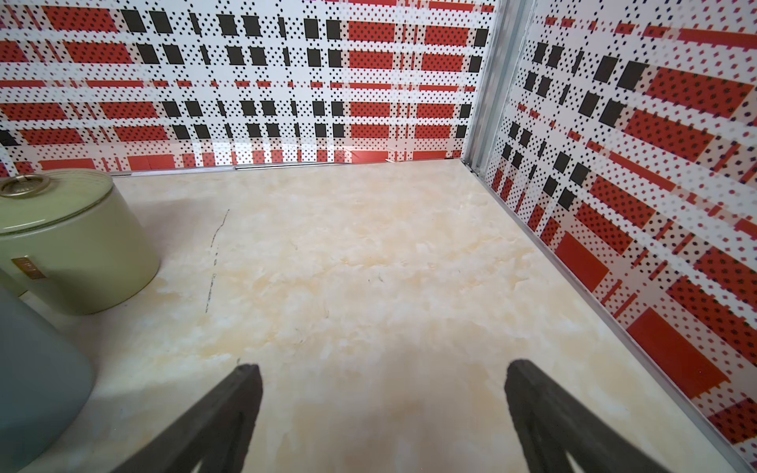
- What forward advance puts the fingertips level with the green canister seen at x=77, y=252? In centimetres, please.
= 10.3
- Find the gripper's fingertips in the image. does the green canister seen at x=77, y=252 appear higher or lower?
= higher
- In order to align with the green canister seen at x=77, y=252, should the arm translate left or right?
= left
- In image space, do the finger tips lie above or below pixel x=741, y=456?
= above
